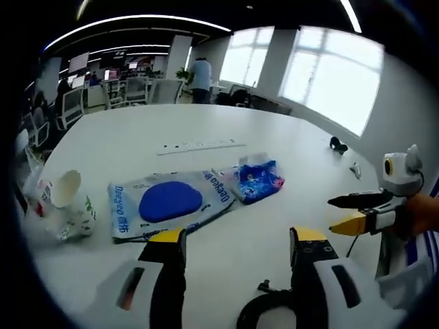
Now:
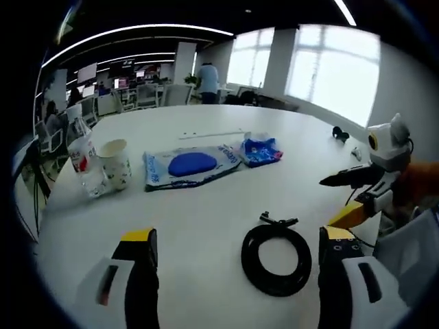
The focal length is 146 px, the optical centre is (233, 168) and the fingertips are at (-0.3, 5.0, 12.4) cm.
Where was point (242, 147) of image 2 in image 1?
[236, 175]
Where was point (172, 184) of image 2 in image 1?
[144, 236]
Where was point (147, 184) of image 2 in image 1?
[114, 235]
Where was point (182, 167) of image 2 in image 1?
[157, 208]
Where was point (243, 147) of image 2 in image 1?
[237, 175]
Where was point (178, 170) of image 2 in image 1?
[152, 213]
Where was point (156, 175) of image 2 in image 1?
[125, 220]
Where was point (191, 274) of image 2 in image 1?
out of view
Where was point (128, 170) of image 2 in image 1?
[90, 213]
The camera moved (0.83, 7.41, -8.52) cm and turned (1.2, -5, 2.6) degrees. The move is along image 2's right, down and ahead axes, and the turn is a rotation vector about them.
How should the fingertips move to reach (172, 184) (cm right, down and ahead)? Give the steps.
Same point in image 1: (144, 236)
Lens distortion: too large to triangulate
Estimated depth ≈ 25.4 cm
Right of the camera ≈ -11.3 cm
Down from the camera ≈ 2.8 cm
From the fingertips = (right, down, depth) - fingertips = (-11.3, 2.8, 25.4) - (-0.3, 5.0, 12.4) = (-11.0, -2.2, 13.0) cm
Between the fingers? no
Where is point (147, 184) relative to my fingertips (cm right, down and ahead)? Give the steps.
Same point in image 1: (114, 235)
Lens distortion: too large to triangulate
Estimated depth ≈ 23.0 cm
Right of the camera ≈ -15.5 cm
Down from the camera ≈ 2.8 cm
From the fingertips = (right, down, depth) - fingertips = (-15.5, 2.8, 23.0) - (-0.3, 5.0, 12.4) = (-15.2, -2.2, 10.6) cm
Between the fingers? no
